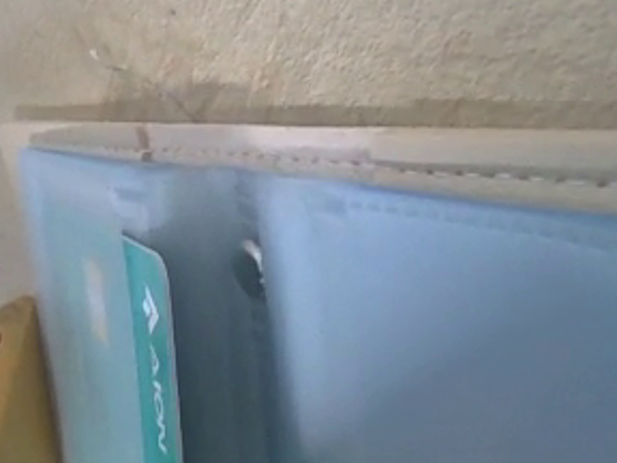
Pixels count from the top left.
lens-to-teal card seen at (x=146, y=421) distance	11.1 cm
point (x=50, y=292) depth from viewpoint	13.9 cm
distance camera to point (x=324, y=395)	9.4 cm
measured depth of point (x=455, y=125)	7.2 cm
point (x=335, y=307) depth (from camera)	8.9 cm
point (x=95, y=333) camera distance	12.6 cm
